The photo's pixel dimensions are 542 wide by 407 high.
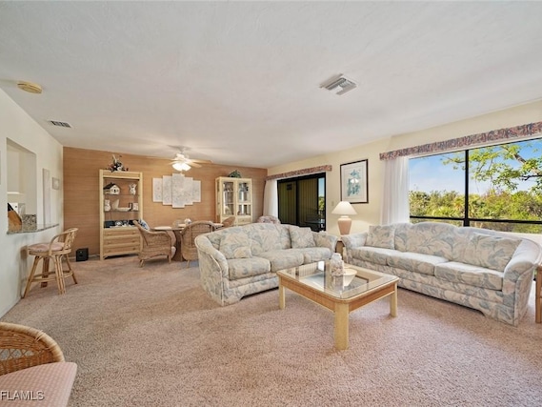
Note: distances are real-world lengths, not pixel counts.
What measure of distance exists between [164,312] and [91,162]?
437cm

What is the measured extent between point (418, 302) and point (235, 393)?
2.24 metres

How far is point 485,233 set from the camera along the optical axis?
2.86m

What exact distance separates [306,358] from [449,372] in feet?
3.19

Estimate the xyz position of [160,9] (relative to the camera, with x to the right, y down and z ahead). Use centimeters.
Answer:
(-66, -118, 146)

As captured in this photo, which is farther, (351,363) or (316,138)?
(316,138)

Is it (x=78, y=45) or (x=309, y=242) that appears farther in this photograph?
(x=309, y=242)

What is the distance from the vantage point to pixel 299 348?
1849mm

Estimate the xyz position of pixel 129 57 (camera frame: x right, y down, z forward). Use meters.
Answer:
(-1.14, -1.18, 1.97)

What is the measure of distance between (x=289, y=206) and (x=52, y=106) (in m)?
5.24

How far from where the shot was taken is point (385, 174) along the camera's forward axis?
4.18m

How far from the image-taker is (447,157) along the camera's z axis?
3.67m

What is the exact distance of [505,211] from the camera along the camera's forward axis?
10.2 feet

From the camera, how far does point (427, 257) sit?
2.92 m

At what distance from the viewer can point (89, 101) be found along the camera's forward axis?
2825 millimetres

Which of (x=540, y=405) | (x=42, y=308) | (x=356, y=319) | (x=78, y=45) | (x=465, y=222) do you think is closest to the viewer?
(x=540, y=405)

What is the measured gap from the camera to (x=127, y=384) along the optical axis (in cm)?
155

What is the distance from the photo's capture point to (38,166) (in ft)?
12.2

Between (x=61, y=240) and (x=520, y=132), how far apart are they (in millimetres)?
7230

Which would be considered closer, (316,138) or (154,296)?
(154,296)

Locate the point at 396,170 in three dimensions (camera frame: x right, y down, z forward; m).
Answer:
(2.23, -0.58, 4.01)

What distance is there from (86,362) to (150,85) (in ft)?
7.95

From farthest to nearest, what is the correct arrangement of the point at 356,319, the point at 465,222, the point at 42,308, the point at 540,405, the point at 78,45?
the point at 465,222, the point at 42,308, the point at 356,319, the point at 78,45, the point at 540,405
